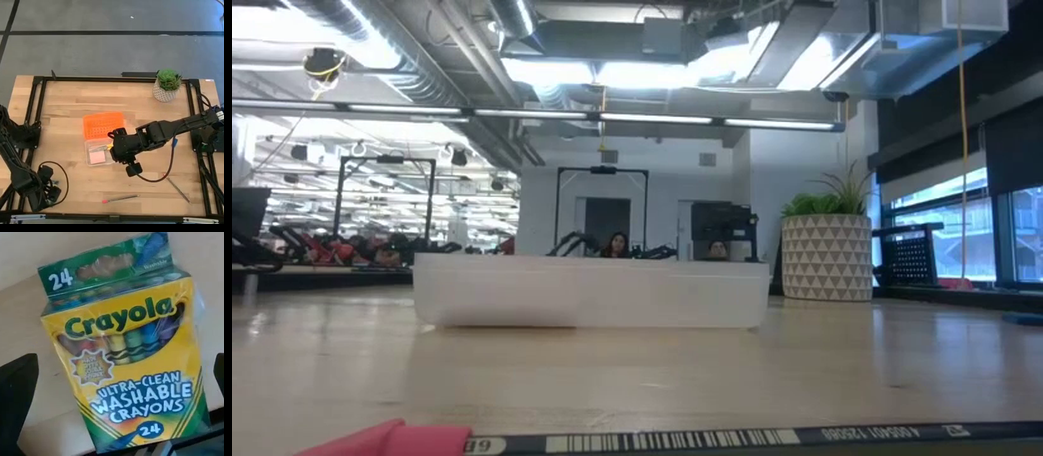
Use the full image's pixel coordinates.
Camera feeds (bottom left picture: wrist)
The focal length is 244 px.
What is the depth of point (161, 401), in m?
0.137
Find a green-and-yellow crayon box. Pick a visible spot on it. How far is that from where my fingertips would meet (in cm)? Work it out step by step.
Where the fingertips would meet: pixel (122, 365), depth ≈ 11.0 cm
Green-and-yellow crayon box: pixel (129, 358), depth ≈ 12.7 cm
Forward = object depth - fingertip depth = 12.7 - 11.0 = 1.7 cm
Right of the fingertips ≈ 0.5 cm
Down from the fingertips ≈ -0.1 cm
Total distance = √(forward² + right² + down²) = √(1.7² + 0.5² + (-0.1)²) = 1.8 cm
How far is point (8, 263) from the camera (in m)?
0.136
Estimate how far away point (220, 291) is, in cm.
14.6
